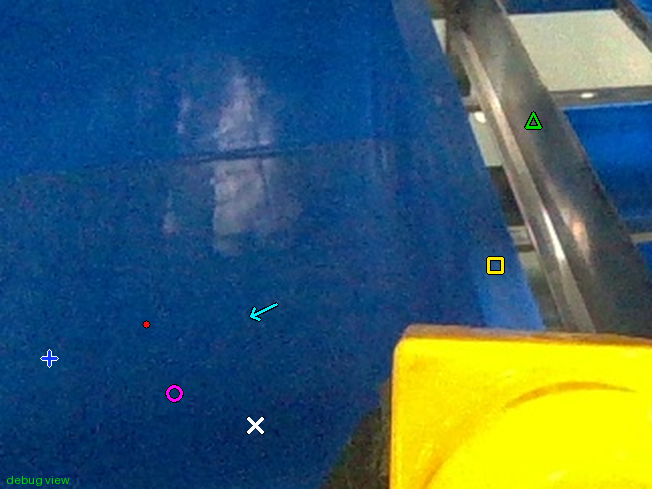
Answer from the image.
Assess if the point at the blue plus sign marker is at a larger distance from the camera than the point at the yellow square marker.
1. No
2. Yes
2
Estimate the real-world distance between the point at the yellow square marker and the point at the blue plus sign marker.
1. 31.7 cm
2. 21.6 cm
1
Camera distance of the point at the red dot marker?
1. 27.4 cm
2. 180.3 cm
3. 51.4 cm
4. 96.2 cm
3
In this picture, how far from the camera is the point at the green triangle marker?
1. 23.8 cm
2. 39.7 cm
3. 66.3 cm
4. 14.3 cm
3
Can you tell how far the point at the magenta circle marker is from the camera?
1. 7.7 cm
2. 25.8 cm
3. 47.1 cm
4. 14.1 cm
3
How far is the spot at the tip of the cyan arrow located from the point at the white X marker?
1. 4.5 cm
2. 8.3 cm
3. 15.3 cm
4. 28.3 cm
2
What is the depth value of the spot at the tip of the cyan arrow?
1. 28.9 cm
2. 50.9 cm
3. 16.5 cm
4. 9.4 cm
2
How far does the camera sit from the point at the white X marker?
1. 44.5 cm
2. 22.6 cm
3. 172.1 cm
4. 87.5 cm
1
